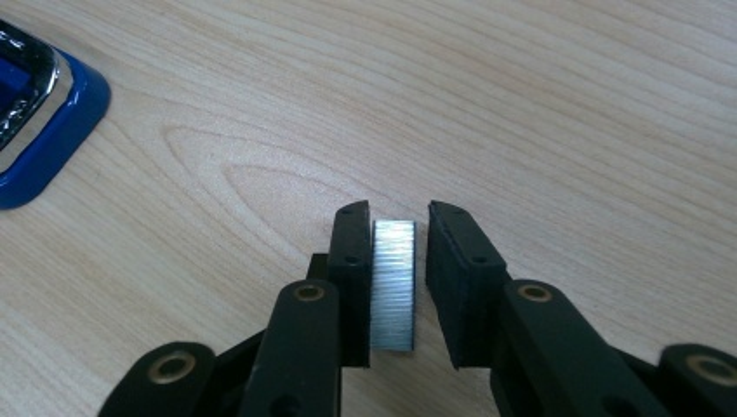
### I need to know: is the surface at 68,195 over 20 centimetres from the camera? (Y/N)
N

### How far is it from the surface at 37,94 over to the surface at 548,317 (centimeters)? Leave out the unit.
15.6

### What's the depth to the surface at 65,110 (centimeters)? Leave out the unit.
12.4

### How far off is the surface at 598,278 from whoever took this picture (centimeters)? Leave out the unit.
10.9

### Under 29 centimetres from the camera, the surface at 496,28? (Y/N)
Y

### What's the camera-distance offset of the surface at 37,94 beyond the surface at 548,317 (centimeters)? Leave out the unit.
5.7

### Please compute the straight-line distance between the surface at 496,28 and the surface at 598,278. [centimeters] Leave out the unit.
9.2

